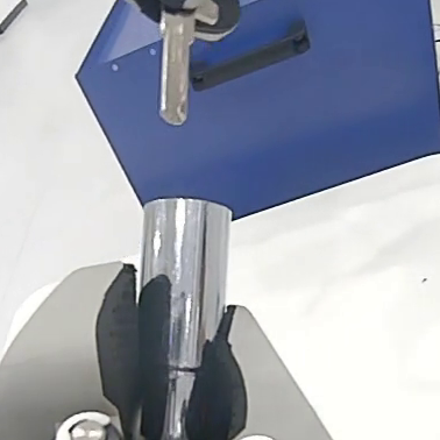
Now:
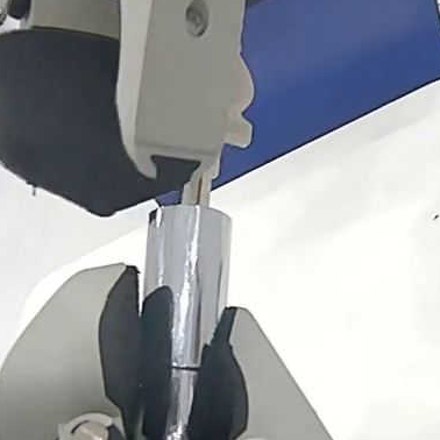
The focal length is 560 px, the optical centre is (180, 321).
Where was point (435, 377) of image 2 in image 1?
[416, 428]
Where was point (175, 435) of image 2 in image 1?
moved
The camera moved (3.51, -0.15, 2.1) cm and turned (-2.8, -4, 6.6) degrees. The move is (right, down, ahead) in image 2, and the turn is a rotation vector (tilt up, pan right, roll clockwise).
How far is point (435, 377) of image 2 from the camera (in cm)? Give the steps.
Match in image 1: (416, 428)
Lens distortion: small
Without the rotation = (416, 428) rotated by (2.8, 4, -6.6) degrees = (471, 372)
Shift in x = 471 - 435 = 36 px
Pixels from centre = 471 - 180 = 291 px
Depth = (focal length * move right - pixels from centre * move ahead) / shift = (560 * 3.51 - 291 * 2.1) / 36 = (1965.6 - 611.1) / 36 = 1354.5 / 36 = 37.6 cm
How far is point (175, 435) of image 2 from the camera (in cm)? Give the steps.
Match in image 1: it moved, so can't triangulate
Depth ≈ 11.0 cm
